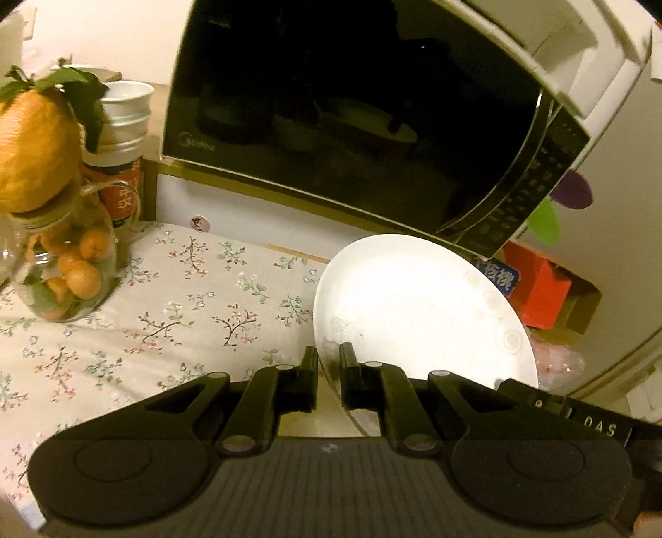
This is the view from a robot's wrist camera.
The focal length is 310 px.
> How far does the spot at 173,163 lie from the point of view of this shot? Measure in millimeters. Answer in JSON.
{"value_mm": 320}
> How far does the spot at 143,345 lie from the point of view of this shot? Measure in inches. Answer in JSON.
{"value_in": 9.9}
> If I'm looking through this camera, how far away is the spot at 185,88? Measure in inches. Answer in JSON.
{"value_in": 8.3}
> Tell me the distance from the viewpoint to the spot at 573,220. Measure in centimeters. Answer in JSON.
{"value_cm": 32.9}
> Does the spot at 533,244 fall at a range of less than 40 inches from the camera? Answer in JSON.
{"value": true}
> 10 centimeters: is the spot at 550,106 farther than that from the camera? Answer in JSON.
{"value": true}
